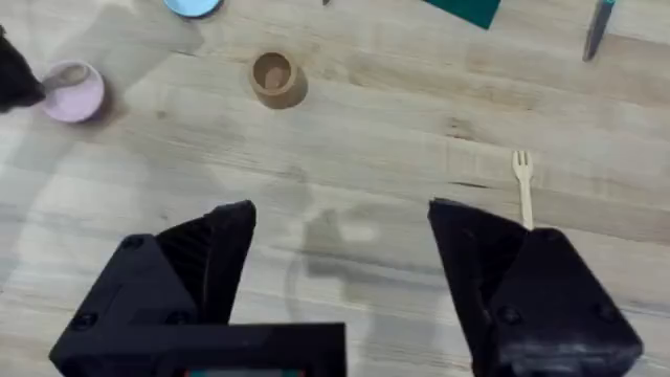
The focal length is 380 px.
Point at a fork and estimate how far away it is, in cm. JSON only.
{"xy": [521, 161], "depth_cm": 49.7}
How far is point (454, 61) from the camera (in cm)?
50.8
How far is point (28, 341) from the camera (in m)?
0.453
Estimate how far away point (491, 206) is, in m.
0.495
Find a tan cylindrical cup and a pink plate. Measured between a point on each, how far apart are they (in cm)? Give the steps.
Tan cylindrical cup: at (277, 79), depth ≈ 46.8 cm
Pink plate: at (73, 103), depth ≈ 47.5 cm
Difference across the image ≈ 25.7 cm
Depth difference = 47.5 − 46.8 = 0.7 cm
Distance = √(difference across the image² + depth difference²) = √(25.7² + 0.7²) = 25.7 cm
